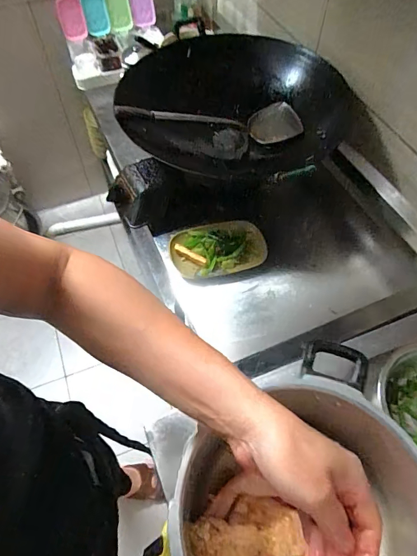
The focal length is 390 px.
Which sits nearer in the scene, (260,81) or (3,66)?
(260,81)

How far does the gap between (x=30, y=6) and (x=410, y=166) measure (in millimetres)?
1232

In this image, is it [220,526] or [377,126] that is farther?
[377,126]

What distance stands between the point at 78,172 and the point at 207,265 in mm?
1167

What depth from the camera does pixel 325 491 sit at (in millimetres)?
267

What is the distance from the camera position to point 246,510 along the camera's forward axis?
46.0 cm

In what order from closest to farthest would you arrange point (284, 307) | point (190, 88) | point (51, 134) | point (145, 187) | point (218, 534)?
1. point (218, 534)
2. point (284, 307)
3. point (145, 187)
4. point (190, 88)
5. point (51, 134)

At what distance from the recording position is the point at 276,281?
80.9cm

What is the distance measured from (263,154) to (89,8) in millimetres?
809

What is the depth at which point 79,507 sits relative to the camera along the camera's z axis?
1.276 ft

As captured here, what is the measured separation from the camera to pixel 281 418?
287 millimetres

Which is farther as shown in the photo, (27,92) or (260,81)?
(27,92)

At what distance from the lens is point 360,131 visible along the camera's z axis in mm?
915

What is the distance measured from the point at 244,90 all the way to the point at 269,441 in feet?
3.069

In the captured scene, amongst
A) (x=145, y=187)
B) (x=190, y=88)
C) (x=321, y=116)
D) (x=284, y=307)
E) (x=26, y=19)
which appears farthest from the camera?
(x=26, y=19)

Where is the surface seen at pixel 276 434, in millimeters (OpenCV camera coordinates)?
(47, 109, 280)

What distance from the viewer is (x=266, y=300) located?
0.780 m

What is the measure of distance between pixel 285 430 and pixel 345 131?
837mm

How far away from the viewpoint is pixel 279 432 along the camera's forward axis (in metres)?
0.281

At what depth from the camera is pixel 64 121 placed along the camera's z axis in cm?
150.9

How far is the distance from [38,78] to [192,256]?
104.7 cm

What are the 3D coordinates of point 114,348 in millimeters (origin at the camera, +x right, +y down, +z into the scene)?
(-78, 58, 324)

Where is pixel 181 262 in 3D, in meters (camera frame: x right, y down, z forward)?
(-0.058, -0.032, 0.833)
